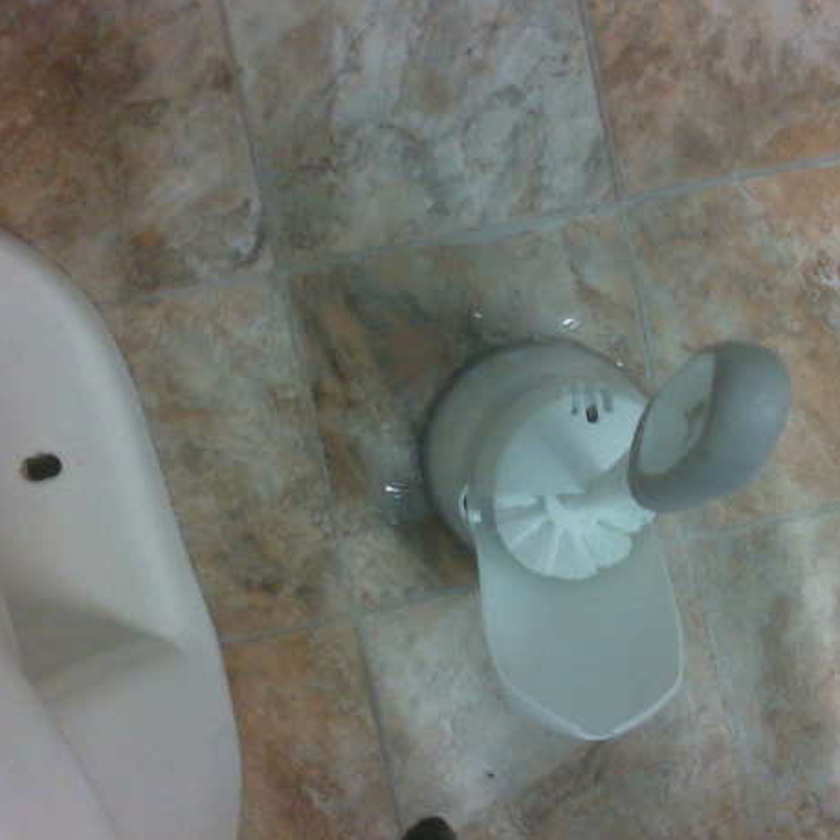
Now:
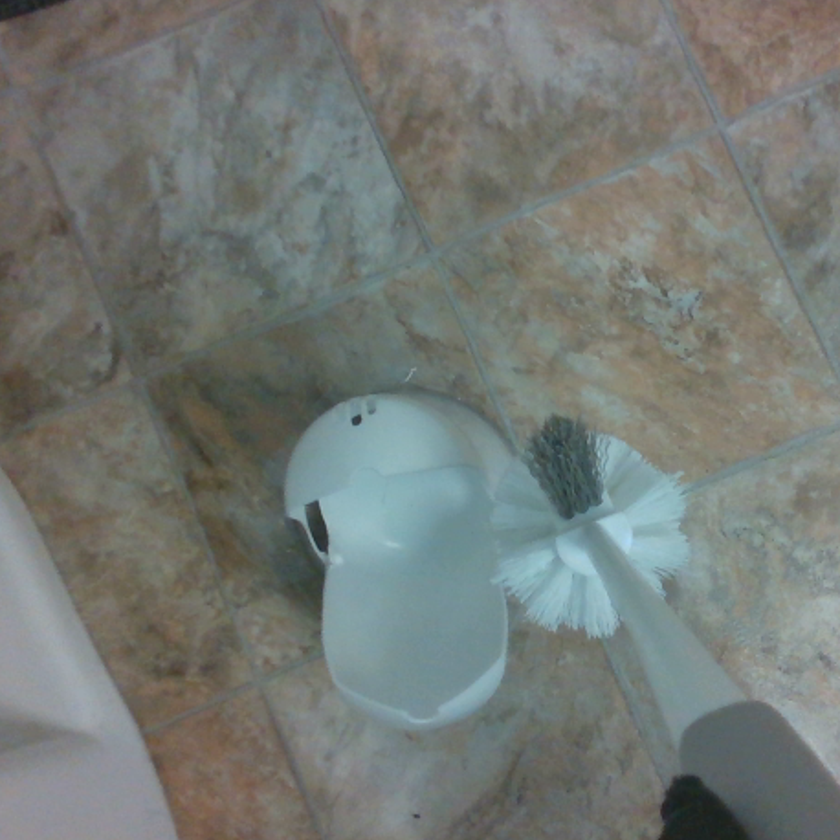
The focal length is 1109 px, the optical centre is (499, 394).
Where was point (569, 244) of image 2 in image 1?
[770, 225]
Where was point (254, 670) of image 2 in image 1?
[351, 601]
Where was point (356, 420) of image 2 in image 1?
[591, 415]
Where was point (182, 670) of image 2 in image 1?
[275, 587]
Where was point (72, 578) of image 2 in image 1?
[174, 470]
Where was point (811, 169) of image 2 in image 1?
out of view
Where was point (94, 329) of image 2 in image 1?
[242, 205]
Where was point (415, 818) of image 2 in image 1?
[489, 777]
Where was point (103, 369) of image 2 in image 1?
[244, 251]
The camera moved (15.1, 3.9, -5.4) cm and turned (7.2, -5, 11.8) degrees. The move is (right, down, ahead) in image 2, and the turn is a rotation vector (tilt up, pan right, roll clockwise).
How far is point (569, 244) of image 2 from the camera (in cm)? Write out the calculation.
Match in image 1: (770, 225)
Lens distortion: small
With the camera's turn undone = (770, 225) rotated by (-7.2, 5, -11.8) degrees = (843, 300)
Parallax in x = 843 - 569 = 274 px
Pixels from centre = 843 - 499 = 344 px
Depth = (focal length * move right - pixels from centre * move ahead) / parallax = (1109 * 15.1 - 344 * (-5.4)) / 274 = (16745.9 - (-1857.6)) / 274 = 18603.5 / 274 = 67.9 cm
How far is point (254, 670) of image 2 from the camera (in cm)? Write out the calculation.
Match in image 1: (351, 601)
Lens distortion: small
With the camera's turn undone = (351, 601) rotated by (-7.2, 5, -11.8) degrees = (506, 764)
Parallax in x = 506 - 254 = 252 px
Pixels from centre = 506 - 499 = 7 px
Depth = (focal length * move right - pixels from centre * move ahead) / parallax = (1109 * 15.1 - 7 * (-5.4)) / 252 = (16745.9 - (-37.8)) / 252 = 16783.7 / 252 = 66.6 cm
